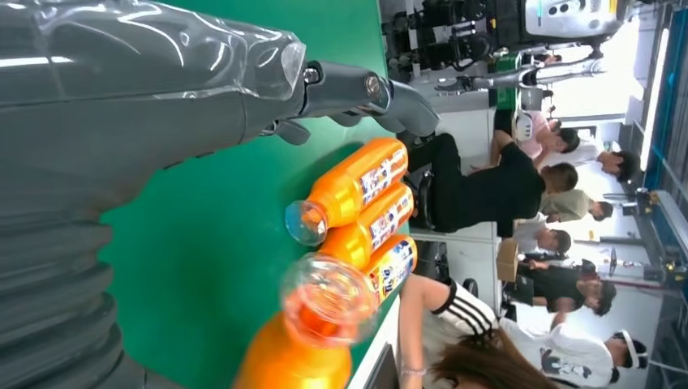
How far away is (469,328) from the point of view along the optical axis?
0.963m

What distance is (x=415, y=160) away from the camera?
7.455 feet
